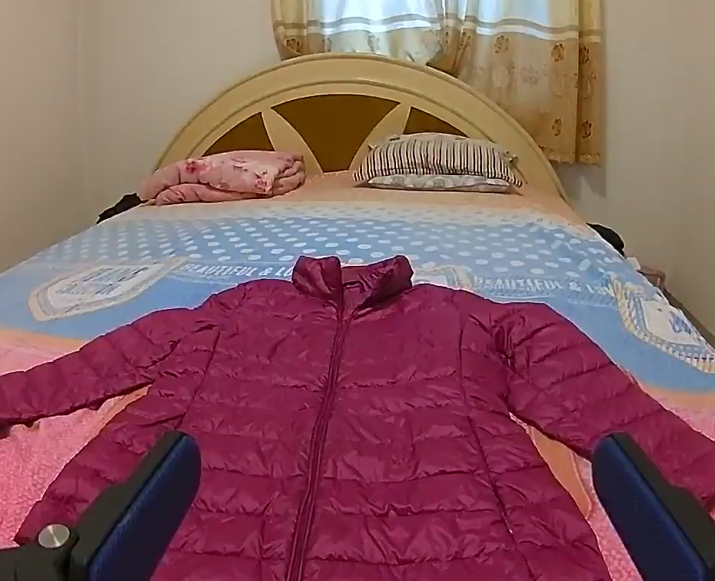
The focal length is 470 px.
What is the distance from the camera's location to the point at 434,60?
5.926ft

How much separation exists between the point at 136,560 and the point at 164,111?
2.402 metres

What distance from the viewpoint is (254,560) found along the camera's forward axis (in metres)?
0.289

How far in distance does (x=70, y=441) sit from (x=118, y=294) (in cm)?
43.5

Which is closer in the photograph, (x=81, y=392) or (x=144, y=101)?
(x=81, y=392)

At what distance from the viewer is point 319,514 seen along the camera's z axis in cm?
33.2

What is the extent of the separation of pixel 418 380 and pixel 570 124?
1688mm

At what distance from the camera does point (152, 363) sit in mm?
559

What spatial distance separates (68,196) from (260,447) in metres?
2.380

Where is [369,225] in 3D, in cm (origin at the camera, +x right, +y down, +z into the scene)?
(3.0, -16.8, 122.2)

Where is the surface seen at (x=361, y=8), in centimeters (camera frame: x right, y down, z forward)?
(-0.3, -122.1, 179.1)

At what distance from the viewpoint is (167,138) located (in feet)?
7.015

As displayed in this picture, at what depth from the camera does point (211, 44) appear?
195.2cm

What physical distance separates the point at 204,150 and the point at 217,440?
6.317ft

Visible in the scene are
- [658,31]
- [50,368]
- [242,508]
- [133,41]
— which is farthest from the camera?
[133,41]

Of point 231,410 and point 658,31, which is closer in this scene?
point 231,410

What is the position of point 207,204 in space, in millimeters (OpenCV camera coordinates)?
(-514, -293, 1552)

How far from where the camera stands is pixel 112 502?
0.263 ft

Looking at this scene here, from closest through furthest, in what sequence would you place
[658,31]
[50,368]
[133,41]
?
[50,368] < [658,31] < [133,41]

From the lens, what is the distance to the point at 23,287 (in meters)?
0.883

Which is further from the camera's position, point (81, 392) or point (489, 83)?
point (489, 83)

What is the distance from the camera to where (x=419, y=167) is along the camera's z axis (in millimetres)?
1679

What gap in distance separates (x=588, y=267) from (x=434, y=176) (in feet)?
2.900
